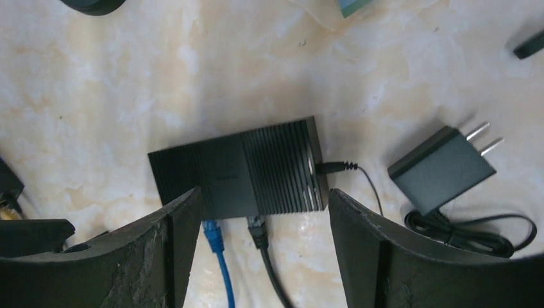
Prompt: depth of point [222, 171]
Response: 21.4 centimetres

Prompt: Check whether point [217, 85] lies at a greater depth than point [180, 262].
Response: yep

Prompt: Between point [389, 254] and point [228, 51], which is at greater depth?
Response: point [228, 51]

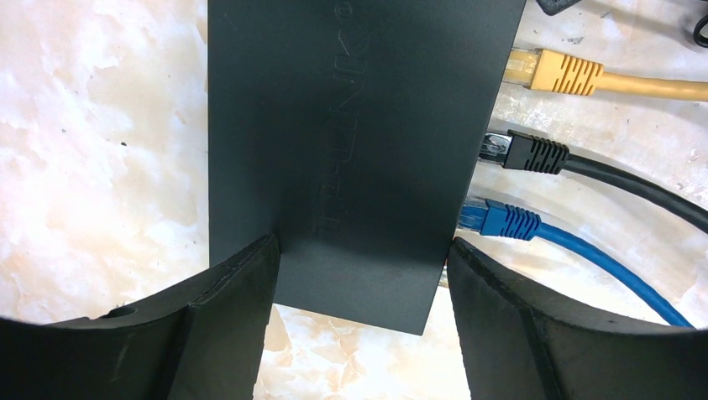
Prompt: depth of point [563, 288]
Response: 17.0 centimetres

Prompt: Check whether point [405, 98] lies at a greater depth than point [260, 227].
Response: nope

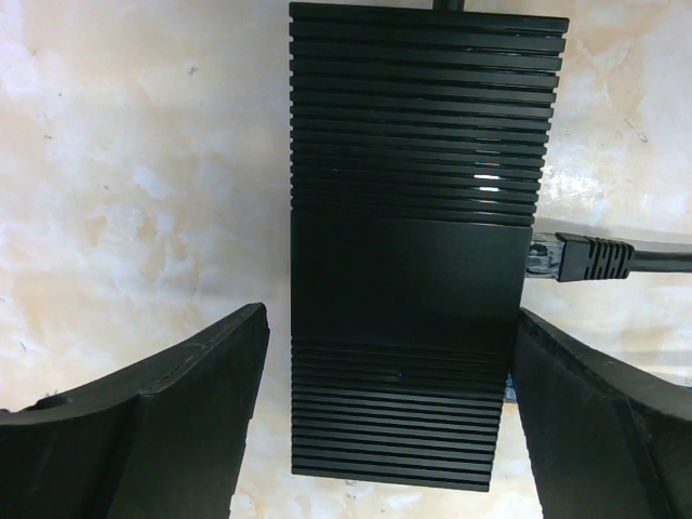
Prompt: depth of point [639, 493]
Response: 6.8 centimetres

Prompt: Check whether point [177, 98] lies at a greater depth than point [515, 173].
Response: yep

